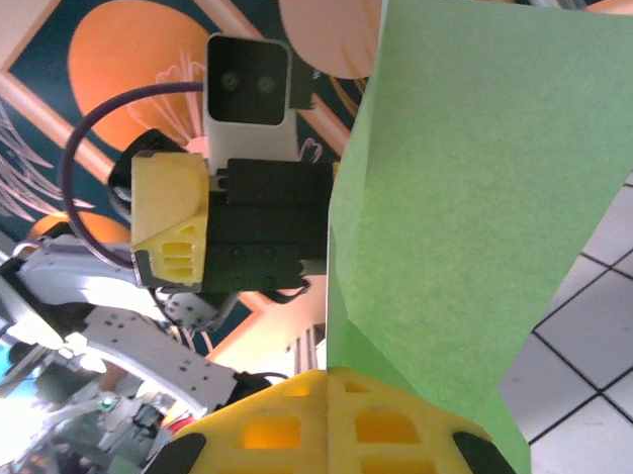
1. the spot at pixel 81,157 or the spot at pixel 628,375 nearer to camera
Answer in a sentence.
The spot at pixel 628,375 is closer to the camera.
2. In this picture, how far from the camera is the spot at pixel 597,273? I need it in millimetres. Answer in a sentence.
I'd estimate 412 millimetres.
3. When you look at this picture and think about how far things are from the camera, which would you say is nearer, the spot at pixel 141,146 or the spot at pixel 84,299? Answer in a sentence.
The spot at pixel 141,146 is closer to the camera.
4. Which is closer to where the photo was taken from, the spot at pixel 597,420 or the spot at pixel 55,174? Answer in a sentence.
The spot at pixel 597,420 is nearer the lens.
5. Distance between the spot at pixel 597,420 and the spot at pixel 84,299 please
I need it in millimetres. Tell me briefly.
Looks like 466 millimetres.
